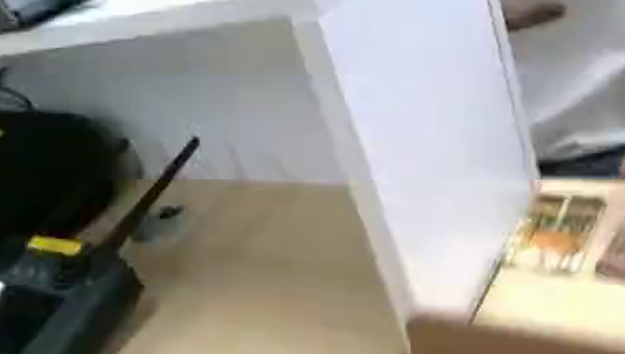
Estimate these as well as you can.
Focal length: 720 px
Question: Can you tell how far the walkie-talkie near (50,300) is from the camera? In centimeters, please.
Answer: approx. 55.2 centimeters

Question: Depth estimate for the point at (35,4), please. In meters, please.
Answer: approx. 0.401 meters

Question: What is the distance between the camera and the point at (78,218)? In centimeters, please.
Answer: approx. 69.3 centimeters

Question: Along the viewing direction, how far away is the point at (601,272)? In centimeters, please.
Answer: approx. 48.0 centimeters

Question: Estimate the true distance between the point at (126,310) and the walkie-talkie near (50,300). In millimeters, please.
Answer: approx. 60 millimeters

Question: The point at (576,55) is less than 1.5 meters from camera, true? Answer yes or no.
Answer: yes

